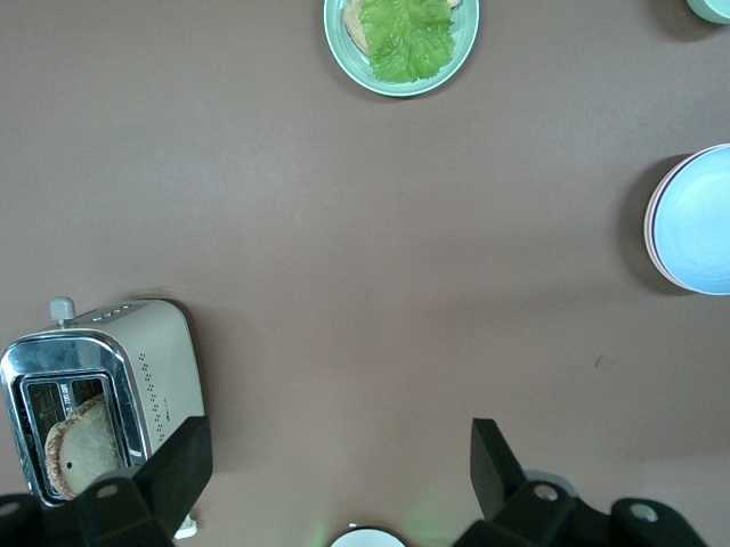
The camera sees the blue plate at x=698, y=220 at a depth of 60.5 centimeters.
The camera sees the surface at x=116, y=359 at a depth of 49.2 centimeters.
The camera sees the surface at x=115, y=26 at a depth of 59.3 centimeters.
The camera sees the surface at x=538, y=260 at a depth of 63.8 centimeters.
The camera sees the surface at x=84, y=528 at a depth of 9.5 centimeters.
